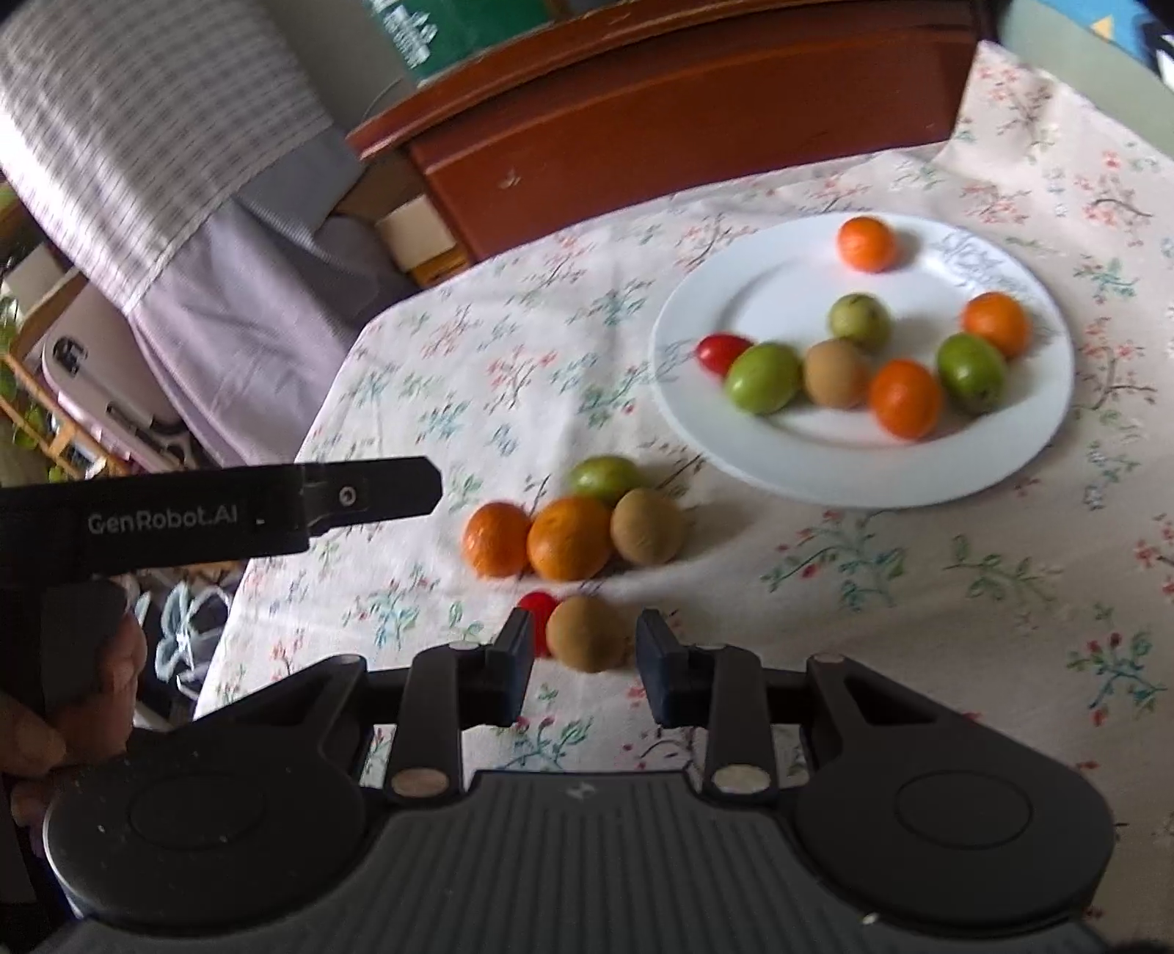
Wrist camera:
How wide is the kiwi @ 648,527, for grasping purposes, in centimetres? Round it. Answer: ~3 centimetres
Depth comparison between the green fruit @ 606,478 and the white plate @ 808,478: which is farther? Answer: the green fruit
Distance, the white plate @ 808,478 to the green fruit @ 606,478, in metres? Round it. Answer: ~0.08 metres
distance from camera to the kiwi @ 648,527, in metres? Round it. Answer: ~0.20 metres
